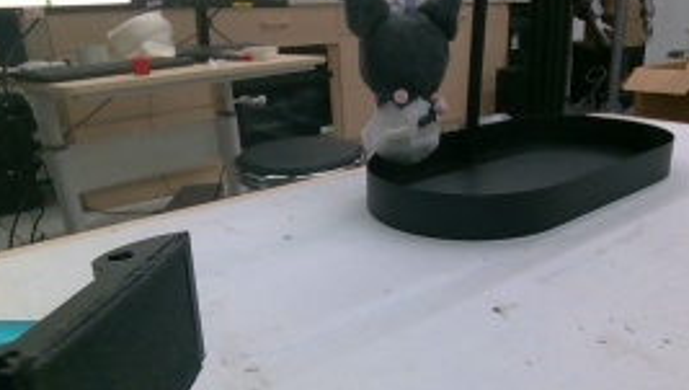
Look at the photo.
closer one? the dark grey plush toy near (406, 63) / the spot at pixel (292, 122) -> Between the dark grey plush toy near (406, 63) and the spot at pixel (292, 122), the one that comes first in depth is the dark grey plush toy near (406, 63).
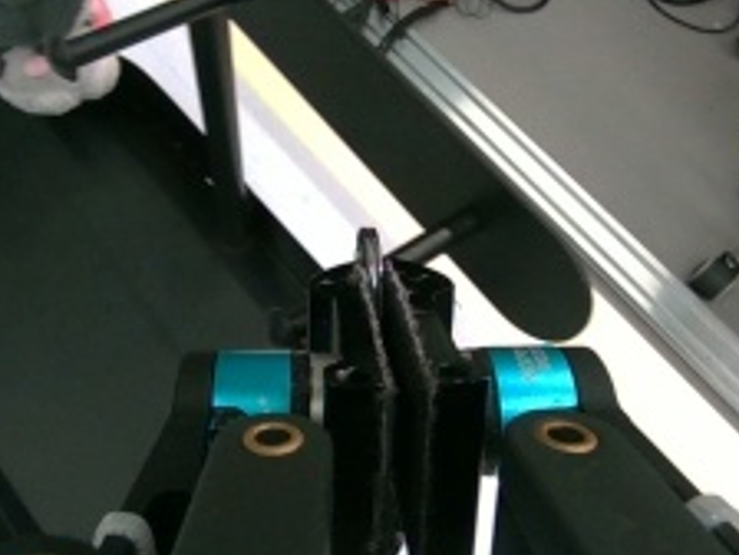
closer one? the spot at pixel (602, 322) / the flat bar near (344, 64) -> Between the spot at pixel (602, 322) and the flat bar near (344, 64), the one that comes first in depth is the flat bar near (344, 64).
